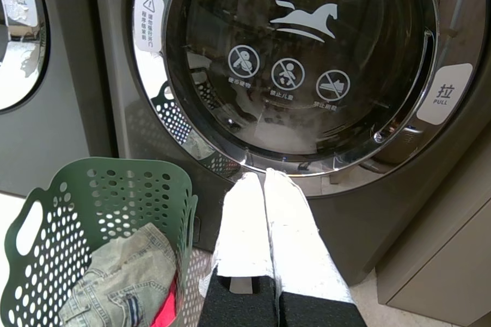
distance from the white taped label @ <450, 80> to the basket @ <109, 195>?
1: 25.1 centimeters 2: 111.1 centimeters 3: 41.2 centimeters 4: 67.6 centimeters
4
The white taped label @ <450, 80> length?
1: 6.3 centimeters 2: 9.1 centimeters
2
Estimate depth: the white taped label @ <450, 80>.
1: 92.1 centimeters 2: 51.4 centimeters
2
